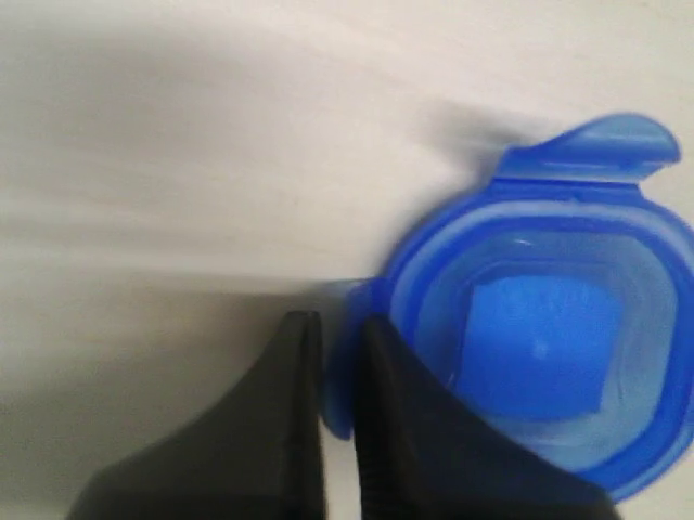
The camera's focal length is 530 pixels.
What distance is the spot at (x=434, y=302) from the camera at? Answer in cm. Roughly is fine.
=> Approximately 13 centimetres
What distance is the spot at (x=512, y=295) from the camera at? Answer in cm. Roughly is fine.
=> Approximately 13 centimetres
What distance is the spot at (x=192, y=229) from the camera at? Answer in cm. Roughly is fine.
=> Approximately 11 centimetres
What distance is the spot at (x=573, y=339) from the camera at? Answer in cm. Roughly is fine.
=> Approximately 14 centimetres
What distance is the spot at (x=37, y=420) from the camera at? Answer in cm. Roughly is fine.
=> Approximately 11 centimetres
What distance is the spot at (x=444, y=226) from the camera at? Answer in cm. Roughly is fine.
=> Approximately 13 centimetres
